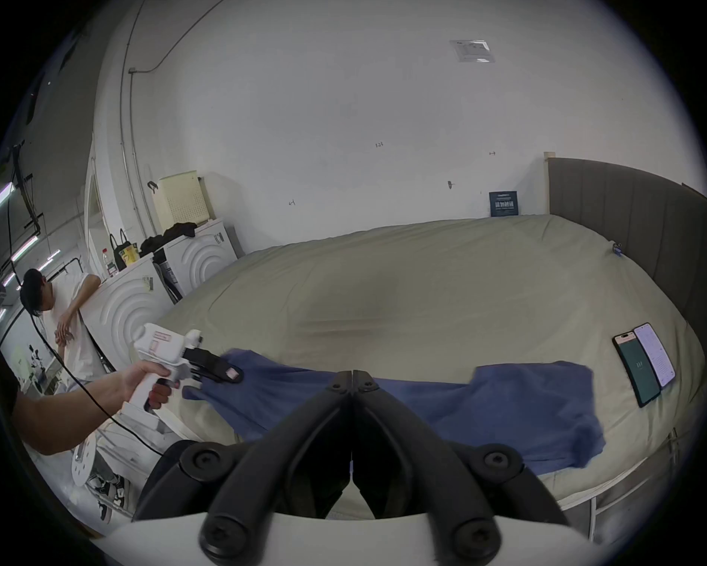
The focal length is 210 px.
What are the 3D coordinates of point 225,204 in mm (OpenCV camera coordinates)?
(-1051, -648, 1463)

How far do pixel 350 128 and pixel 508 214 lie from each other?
101.3 cm

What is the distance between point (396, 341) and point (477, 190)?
3.395 feet

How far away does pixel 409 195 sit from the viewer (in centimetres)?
109.1

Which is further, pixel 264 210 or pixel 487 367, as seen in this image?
pixel 264 210

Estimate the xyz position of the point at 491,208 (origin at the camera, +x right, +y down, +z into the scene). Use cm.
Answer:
(77.0, -41.7, 97.8)

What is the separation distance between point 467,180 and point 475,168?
0.279 feet

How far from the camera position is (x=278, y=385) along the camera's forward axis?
33.6 centimetres

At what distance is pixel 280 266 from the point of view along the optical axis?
0.960 meters

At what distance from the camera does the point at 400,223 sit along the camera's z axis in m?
1.188

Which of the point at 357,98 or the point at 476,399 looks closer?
the point at 476,399

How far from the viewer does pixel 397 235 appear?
0.935 m

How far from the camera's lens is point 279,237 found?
1469 mm

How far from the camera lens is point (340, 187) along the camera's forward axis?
3.856ft

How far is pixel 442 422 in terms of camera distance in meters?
0.224

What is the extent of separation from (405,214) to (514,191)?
2.165 feet

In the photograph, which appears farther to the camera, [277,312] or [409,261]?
[409,261]

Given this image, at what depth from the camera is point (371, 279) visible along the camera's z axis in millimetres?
620

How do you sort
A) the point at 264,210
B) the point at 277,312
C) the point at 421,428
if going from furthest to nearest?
1. the point at 264,210
2. the point at 277,312
3. the point at 421,428

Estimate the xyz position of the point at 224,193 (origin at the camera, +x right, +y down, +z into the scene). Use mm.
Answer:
(-1044, -723, 1415)

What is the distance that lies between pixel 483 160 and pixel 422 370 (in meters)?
1.132

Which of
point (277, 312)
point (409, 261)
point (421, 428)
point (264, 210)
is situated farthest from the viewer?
point (264, 210)

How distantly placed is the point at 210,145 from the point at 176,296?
119.6 centimetres
